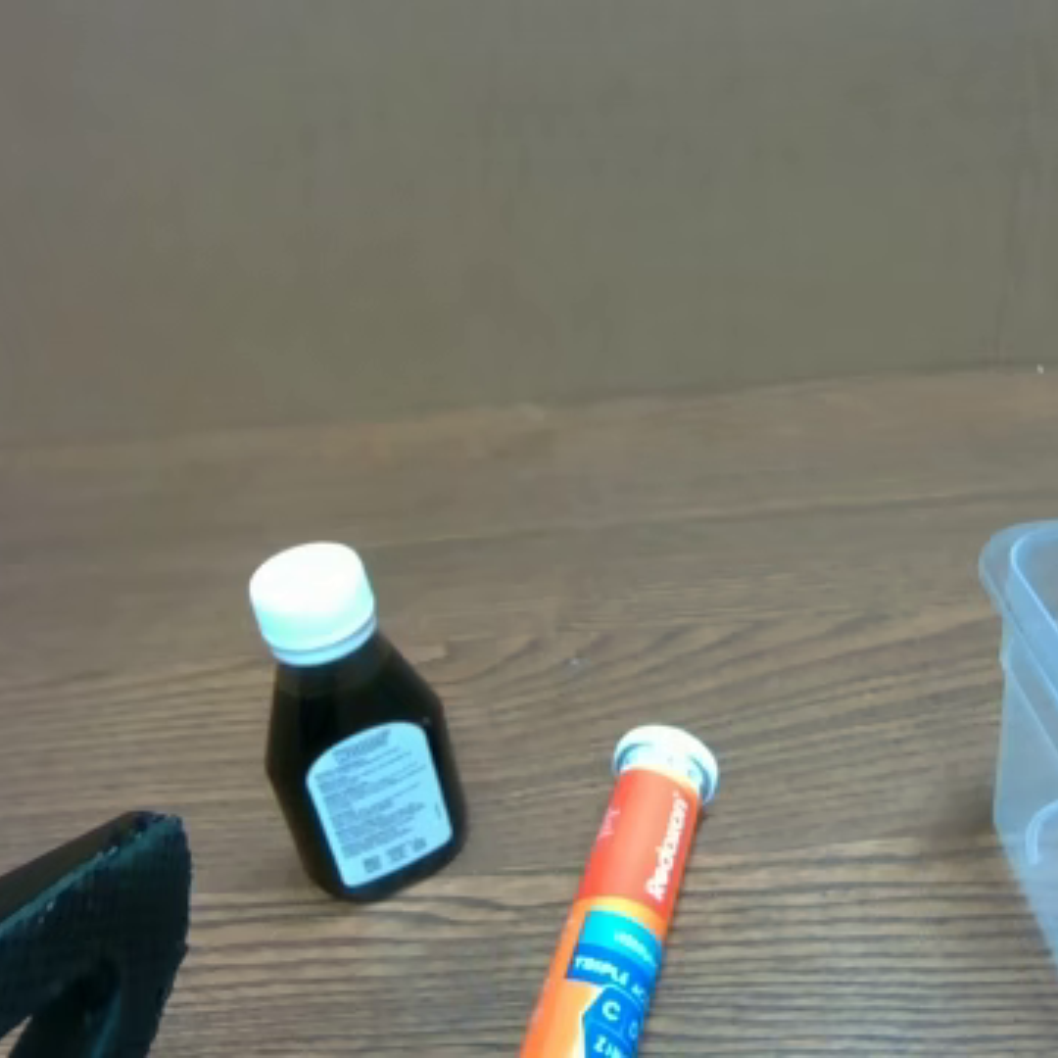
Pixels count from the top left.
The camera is 24.3 centimeters above the tabletop.
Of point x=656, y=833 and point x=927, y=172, point x=656, y=833 is lower.
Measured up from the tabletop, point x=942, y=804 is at 0.0 centimeters.
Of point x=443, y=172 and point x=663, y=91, point x=443, y=172 is lower.
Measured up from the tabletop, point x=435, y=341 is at 4.8 centimeters.
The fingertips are 16.5 centimeters off the tabletop.
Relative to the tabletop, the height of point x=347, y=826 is 3.4 centimeters.
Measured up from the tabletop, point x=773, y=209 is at 11.0 centimeters.
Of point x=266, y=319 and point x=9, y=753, point x=9, y=753 is lower.
